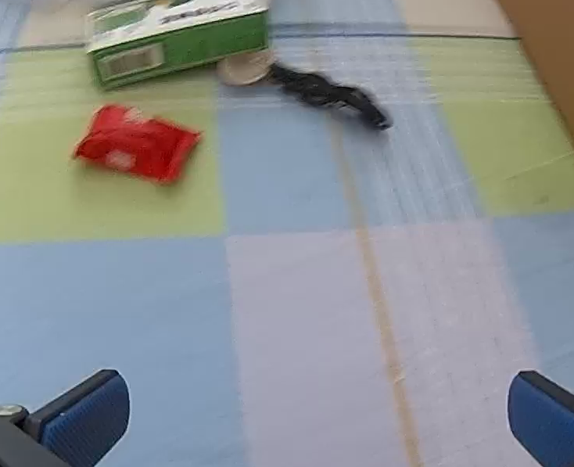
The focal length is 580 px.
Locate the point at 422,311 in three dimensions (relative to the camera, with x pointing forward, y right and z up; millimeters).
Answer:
(280, 66, -38)

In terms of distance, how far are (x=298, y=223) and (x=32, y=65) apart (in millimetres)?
225

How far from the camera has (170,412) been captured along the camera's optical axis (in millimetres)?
243

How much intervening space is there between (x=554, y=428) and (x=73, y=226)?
25.7 cm

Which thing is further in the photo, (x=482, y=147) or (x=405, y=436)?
(x=482, y=147)

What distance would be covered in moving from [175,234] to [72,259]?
0.182 ft

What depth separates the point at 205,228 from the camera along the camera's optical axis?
0.986 feet

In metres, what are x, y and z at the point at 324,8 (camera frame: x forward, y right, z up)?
(0.425, 0.028, 0.173)

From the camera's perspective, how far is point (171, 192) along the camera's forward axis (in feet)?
1.026

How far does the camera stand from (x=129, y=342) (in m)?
0.260

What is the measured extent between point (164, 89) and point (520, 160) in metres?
0.231

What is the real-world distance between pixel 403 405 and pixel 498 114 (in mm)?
218

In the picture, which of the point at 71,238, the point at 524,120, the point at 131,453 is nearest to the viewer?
the point at 131,453

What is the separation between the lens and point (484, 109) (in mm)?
372

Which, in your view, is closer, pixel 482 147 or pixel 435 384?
pixel 435 384

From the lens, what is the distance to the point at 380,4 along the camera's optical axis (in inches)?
17.09

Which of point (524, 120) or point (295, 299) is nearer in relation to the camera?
point (295, 299)

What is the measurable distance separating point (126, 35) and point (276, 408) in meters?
0.239

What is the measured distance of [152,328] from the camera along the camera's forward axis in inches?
10.44

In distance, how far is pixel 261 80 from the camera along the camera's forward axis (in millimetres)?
371

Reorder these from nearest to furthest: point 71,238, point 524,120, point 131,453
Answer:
1. point 131,453
2. point 71,238
3. point 524,120

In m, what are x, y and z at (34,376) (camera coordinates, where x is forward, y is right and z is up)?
(0.246, -0.117, -0.065)

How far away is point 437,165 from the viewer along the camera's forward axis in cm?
33.8
